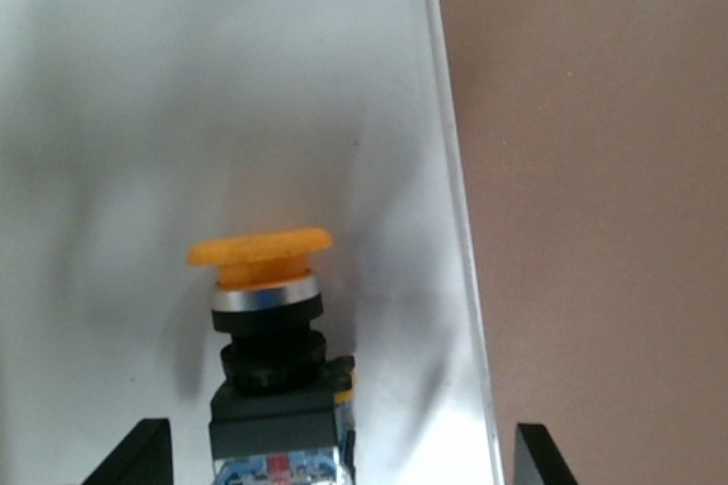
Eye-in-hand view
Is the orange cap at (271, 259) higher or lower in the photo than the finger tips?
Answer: The orange cap at (271, 259) is higher in the photo.
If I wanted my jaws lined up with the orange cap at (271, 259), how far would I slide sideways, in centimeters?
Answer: Roughly 2.1 centimeters to the left for the orange cap at (271, 259).
